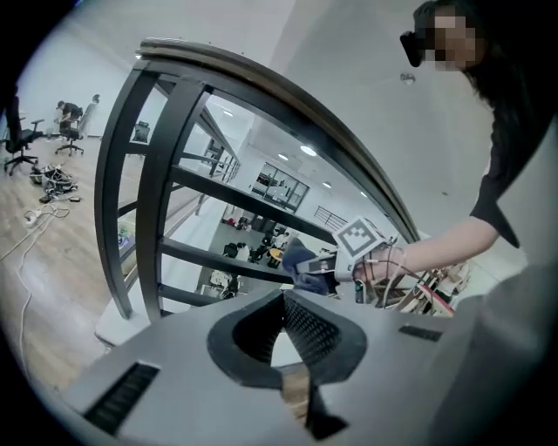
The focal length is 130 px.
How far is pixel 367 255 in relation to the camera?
22.2cm

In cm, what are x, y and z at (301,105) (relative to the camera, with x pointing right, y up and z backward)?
(3.5, 22.5, -20.0)

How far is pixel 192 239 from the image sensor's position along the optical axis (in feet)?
3.61

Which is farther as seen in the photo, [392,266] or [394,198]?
[394,198]

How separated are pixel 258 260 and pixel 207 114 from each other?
237.63 inches

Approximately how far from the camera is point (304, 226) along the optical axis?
0.34m

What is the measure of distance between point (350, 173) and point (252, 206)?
0.27 m

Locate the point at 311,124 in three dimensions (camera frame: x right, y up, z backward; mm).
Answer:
(59, 205, -229)

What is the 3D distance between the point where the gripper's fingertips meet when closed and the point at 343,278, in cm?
16.6

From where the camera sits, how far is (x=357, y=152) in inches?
10.72

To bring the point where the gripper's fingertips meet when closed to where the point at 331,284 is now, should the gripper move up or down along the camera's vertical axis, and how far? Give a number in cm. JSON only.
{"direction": "down", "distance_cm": 8.7}

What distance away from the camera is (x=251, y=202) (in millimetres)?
279

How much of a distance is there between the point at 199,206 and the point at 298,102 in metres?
1.68

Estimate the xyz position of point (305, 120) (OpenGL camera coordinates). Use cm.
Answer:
(4.6, 20.9, -22.4)

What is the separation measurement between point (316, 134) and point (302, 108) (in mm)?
61

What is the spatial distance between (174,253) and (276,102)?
415 millimetres

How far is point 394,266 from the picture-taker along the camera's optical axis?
7.79 inches

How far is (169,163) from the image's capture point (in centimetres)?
19.3

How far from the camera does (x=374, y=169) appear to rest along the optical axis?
309 mm

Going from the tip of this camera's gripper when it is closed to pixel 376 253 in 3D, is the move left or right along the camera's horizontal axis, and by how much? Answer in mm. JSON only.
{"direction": "right", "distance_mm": 171}

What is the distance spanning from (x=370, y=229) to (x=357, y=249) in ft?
0.15

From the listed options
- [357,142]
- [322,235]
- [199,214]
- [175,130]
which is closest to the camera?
[175,130]

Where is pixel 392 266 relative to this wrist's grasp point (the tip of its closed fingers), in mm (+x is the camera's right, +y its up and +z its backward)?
(199, -27, -90)

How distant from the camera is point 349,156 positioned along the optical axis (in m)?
0.28

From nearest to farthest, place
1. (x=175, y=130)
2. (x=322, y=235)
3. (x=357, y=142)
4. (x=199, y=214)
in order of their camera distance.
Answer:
1. (x=175, y=130)
2. (x=357, y=142)
3. (x=322, y=235)
4. (x=199, y=214)

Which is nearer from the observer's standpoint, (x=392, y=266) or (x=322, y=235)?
(x=392, y=266)
